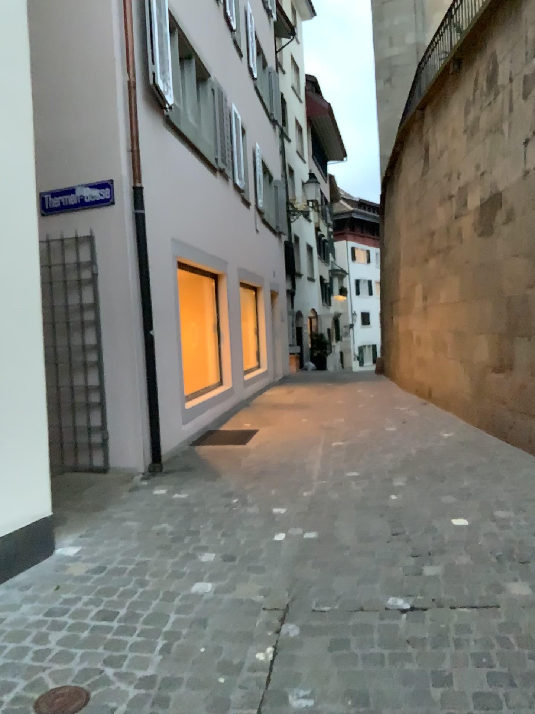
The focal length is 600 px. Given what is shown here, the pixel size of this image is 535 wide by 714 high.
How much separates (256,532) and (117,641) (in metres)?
1.32

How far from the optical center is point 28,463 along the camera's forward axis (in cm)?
320

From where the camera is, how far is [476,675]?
2139 mm

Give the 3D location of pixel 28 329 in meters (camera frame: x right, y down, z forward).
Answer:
(-1.28, -0.11, 3.20)

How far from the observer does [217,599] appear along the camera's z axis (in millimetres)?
2818

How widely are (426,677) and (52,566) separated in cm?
198

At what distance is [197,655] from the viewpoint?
2373 millimetres

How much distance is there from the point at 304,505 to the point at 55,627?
1.98 meters

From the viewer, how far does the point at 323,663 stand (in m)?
2.27

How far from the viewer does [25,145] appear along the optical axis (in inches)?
127

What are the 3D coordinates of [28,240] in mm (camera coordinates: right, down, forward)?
(-1277, -585, 3199)

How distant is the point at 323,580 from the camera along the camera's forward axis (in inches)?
117

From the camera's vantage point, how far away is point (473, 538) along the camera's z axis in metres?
3.32

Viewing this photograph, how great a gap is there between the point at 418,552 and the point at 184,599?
4.16ft

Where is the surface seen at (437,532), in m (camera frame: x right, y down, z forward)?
(0.99, 1.06, 3.45)

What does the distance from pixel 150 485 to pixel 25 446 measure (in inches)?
67.5

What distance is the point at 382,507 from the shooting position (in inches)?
156
